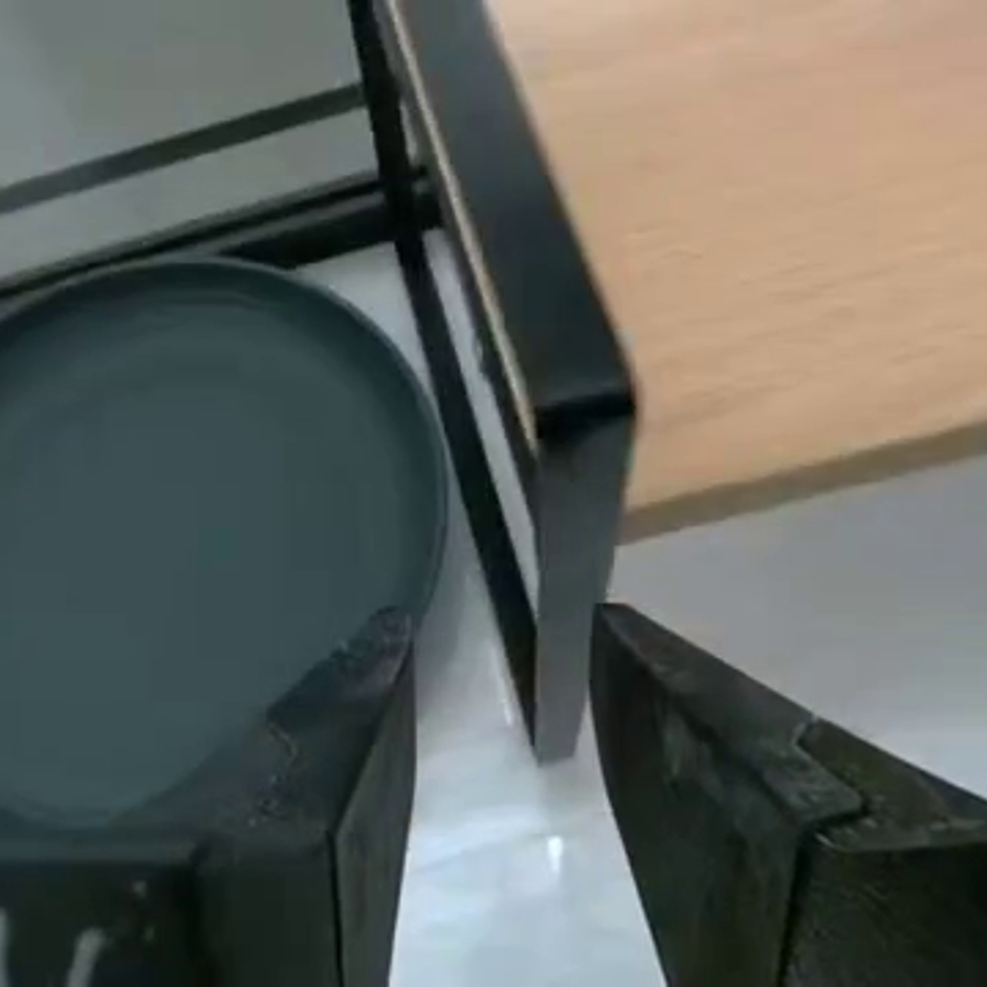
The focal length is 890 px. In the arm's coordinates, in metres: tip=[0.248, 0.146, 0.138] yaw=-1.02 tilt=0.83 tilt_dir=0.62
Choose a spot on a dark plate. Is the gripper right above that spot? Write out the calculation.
Dark plate: at (138, 508)
Going straight down, the gripper lands at: (505, 824)
Gap right in the image ≈ -0.117 m
Gap up in the image ≈ 0.101 m
Image right, in the arm's axes = (cos(yaw), sin(yaw)) = (cos(-1.02), sin(-1.02)) = (0.523, -0.852)
Image up, in the arm's axes = (-sin(yaw), cos(yaw)) = (0.852, 0.523)
Move = gap right × image right + gap up × image up = -0.117 × (0.523, -0.852) + 0.101 × (0.852, 0.523) = (0.025, 0.153) m
New position = tip + move = (0.248, 0.146) + (0.025, 0.153) = (0.273, 0.299) m
Length of the move = √(0.025² + 0.153²) = 0.155 m
Lined up (within 0.02 m)? 0.155 ≥ 0.02, so no
